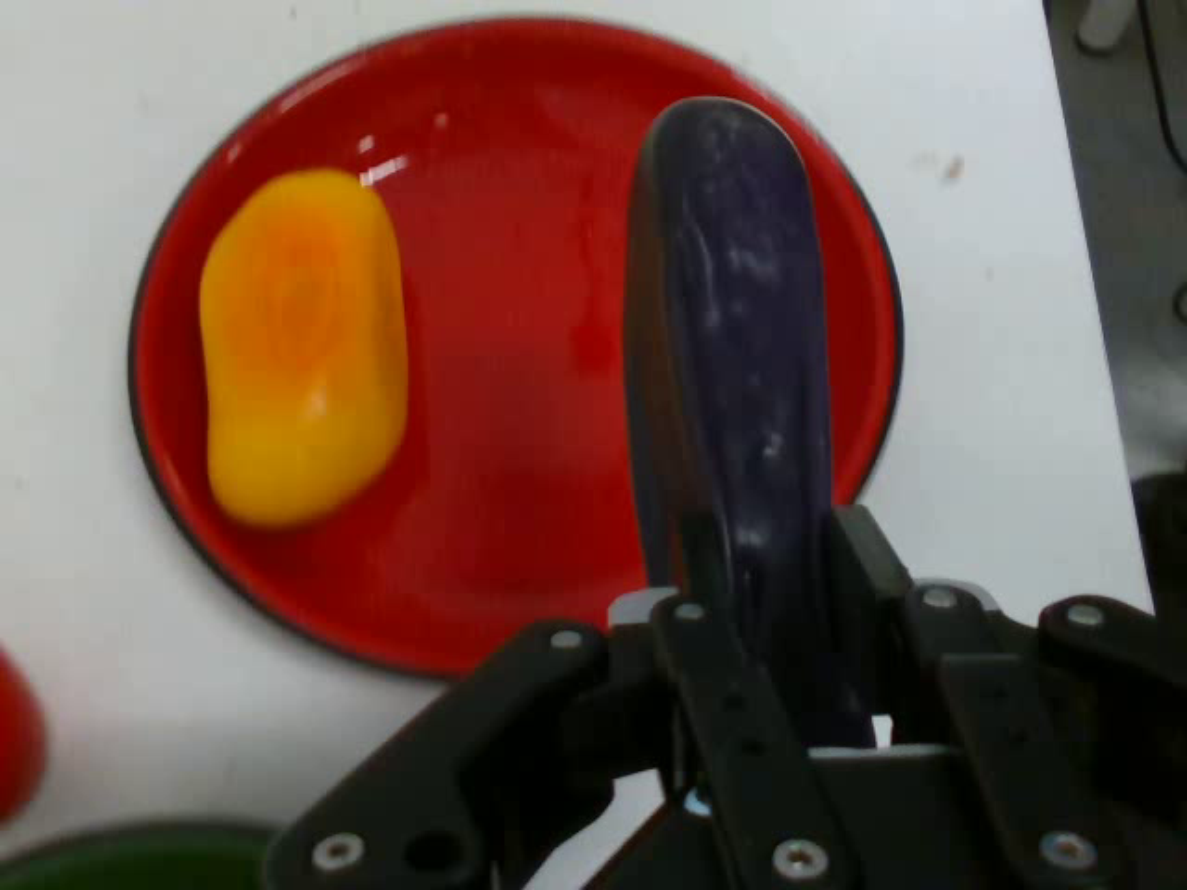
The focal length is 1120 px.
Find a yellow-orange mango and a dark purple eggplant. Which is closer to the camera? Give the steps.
Yellow-orange mango: at (301, 343), depth ~ 34.0 cm
Dark purple eggplant: at (733, 351), depth ~ 19.6 cm
Compare the depths: 19.6 < 34.0
Answer: dark purple eggplant
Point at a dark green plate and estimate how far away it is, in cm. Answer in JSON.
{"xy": [130, 857], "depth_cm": 30.0}
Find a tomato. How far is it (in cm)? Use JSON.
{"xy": [17, 733], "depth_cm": 31.2}
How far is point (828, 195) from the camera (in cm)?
37.2
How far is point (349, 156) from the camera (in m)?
0.418
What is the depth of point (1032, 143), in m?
0.423
